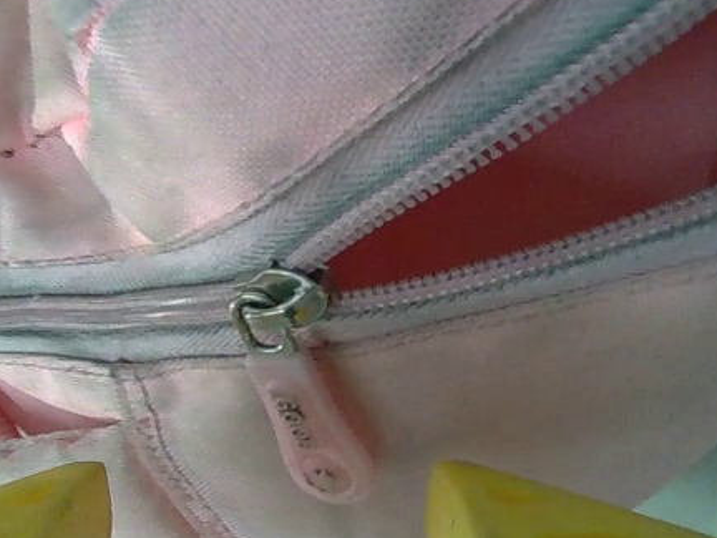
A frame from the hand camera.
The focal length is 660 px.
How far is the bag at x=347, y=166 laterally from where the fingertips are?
0.9cm right to line up with the bag.
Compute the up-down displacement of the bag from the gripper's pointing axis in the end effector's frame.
4.8cm up in the tool frame.
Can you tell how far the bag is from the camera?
The depth is 7.6cm.
